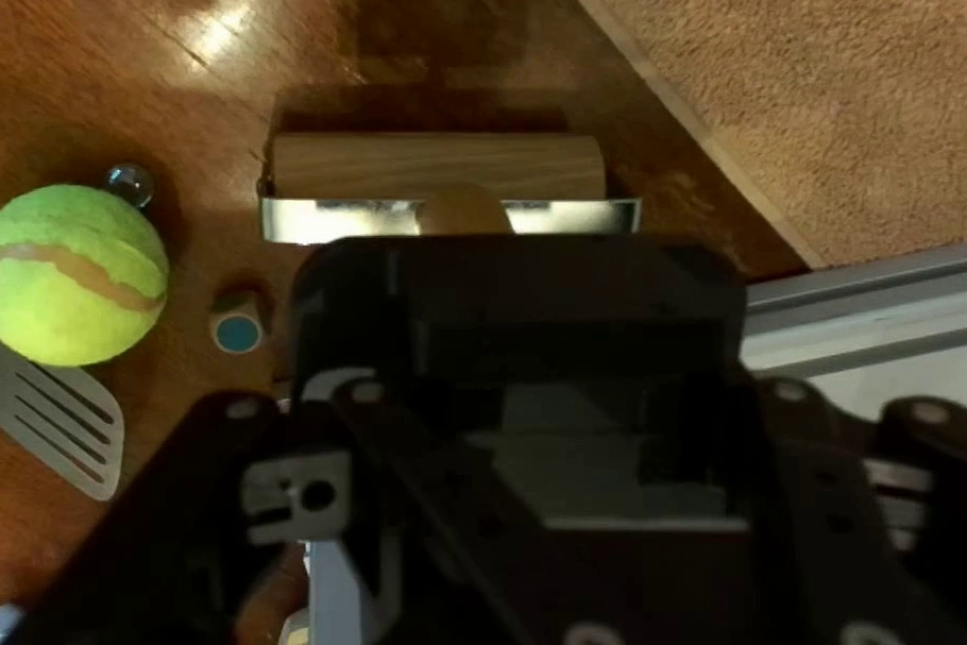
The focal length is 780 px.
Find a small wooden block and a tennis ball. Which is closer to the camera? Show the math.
Small wooden block: at (239, 308), depth ≈ 30.2 cm
Tennis ball: at (69, 274), depth ≈ 24.7 cm
Compare the depths: 24.7 < 30.2
Closer: tennis ball
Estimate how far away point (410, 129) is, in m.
0.29
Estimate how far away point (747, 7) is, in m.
0.28
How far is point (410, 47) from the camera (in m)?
0.28
